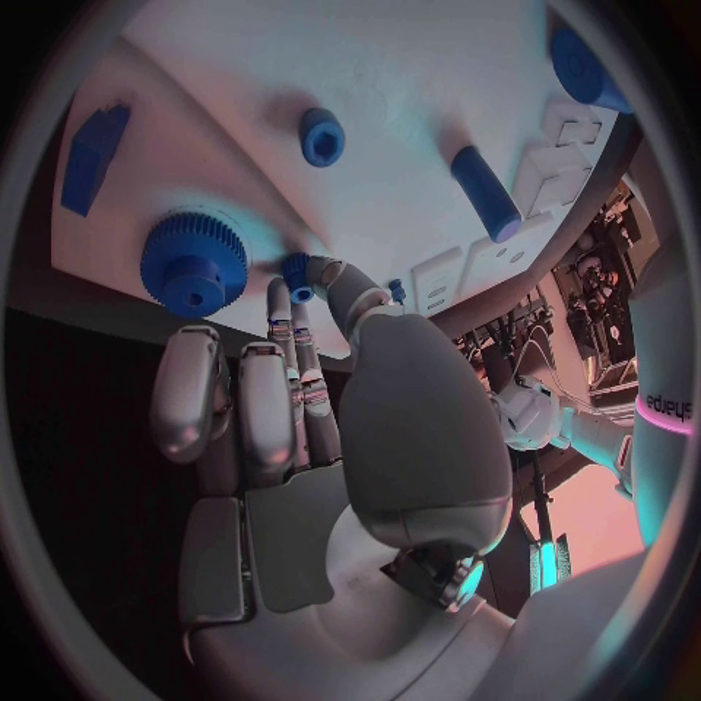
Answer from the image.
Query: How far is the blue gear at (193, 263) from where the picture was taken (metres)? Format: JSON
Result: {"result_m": 0.075}
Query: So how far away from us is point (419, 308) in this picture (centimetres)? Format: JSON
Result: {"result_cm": 25.1}
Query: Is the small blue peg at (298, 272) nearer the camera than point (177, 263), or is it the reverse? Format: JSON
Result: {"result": "point (177, 263)"}
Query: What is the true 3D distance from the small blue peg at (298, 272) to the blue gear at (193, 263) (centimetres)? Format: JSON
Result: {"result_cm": 6.3}
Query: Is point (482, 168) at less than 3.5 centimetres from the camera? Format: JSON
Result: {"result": false}
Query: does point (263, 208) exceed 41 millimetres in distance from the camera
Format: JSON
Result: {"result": true}
